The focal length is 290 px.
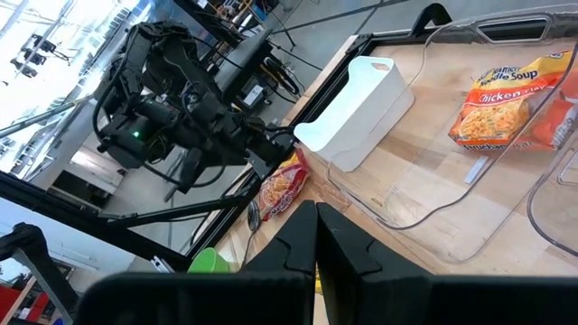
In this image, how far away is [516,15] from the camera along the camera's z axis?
1.056ft

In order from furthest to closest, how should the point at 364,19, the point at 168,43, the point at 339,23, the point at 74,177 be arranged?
the point at 74,177 → the point at 339,23 → the point at 364,19 → the point at 168,43

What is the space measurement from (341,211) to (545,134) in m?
0.28

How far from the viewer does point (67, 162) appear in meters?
4.14

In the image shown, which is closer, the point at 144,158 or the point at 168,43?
the point at 144,158

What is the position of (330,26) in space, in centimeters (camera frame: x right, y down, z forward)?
(53.2, -180.2, 380.9)

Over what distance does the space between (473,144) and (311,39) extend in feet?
13.72

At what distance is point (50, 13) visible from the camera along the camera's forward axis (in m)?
3.64

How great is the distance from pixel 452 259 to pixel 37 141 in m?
5.07

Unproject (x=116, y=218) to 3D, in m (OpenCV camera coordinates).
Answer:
(-0.384, 0.118, 0.645)

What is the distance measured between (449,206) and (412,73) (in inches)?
11.75

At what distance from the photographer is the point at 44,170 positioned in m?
3.99

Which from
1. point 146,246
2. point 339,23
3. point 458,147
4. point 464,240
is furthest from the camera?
point 339,23

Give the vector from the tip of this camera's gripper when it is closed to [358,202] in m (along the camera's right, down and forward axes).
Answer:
(0.098, 0.042, 0.355)

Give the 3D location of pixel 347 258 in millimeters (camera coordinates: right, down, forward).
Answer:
(13, 21, 65)

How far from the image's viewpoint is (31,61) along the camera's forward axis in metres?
3.64

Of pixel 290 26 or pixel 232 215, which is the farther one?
pixel 290 26

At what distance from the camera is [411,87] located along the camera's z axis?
20.71 inches

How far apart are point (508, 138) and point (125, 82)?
0.53 m

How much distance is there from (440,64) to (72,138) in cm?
492.3

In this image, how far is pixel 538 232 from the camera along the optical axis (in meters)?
0.27

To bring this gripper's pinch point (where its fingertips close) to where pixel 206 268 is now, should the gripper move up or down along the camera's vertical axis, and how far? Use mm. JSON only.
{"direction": "down", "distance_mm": 213}

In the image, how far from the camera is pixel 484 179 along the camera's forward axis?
1.100 ft

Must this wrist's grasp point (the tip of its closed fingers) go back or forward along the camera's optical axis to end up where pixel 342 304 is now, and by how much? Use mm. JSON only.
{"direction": "back", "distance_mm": 39}

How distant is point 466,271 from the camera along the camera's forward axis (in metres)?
0.30

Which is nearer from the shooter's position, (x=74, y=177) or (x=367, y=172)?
(x=367, y=172)

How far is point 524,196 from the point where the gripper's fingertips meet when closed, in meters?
0.30
